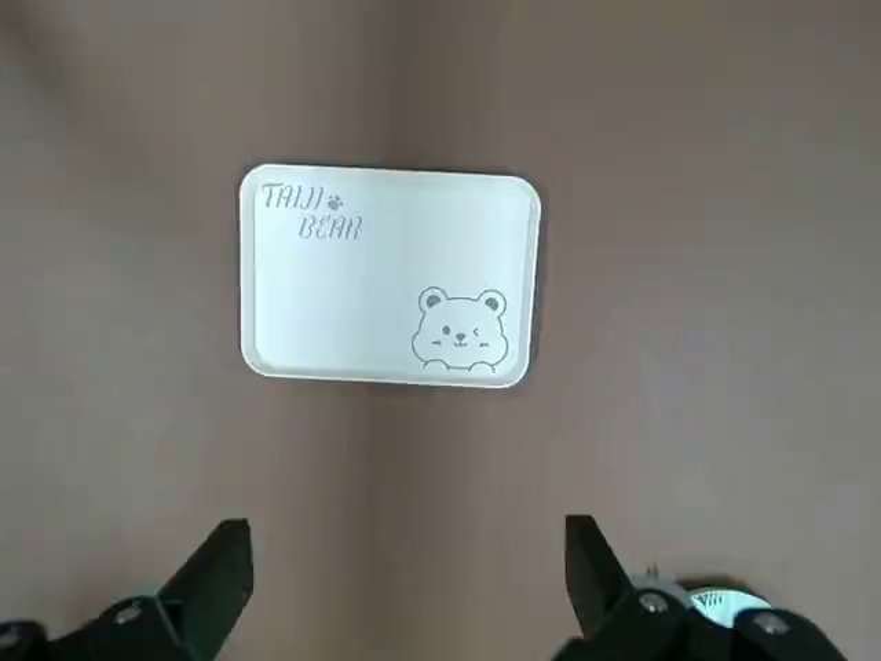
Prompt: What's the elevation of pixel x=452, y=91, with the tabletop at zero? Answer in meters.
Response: It's 0.000 m up.

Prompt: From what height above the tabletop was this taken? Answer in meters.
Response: The camera is at 0.567 m.

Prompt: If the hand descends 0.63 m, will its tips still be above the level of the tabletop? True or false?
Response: False.

